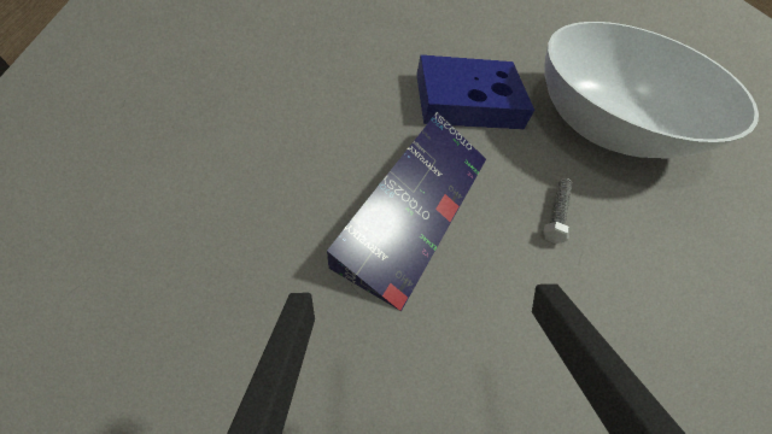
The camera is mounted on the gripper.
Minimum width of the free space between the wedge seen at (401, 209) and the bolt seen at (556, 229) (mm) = 61
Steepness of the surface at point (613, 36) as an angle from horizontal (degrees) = 72
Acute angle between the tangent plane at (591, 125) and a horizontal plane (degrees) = 60
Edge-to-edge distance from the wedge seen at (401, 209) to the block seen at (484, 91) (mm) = 13
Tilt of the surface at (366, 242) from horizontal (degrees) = 24
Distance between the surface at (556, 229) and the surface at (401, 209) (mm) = 111
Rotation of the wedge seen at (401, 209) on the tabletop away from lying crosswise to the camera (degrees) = 60
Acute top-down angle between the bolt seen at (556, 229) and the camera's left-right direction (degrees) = 65
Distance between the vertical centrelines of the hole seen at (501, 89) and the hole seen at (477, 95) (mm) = 29
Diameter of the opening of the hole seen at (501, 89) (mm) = 21
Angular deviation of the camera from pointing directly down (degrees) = 35
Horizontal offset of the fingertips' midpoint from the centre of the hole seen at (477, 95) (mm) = 237
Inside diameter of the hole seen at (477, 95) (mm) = 18
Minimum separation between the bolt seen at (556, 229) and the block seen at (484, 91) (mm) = 71
